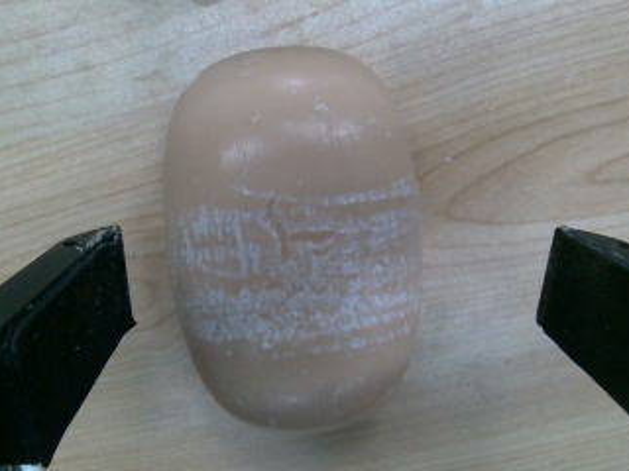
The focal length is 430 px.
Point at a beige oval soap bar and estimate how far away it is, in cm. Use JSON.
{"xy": [293, 212], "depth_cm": 8.4}
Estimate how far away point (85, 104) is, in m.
0.106
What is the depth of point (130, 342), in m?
0.119
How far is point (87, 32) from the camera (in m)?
0.103
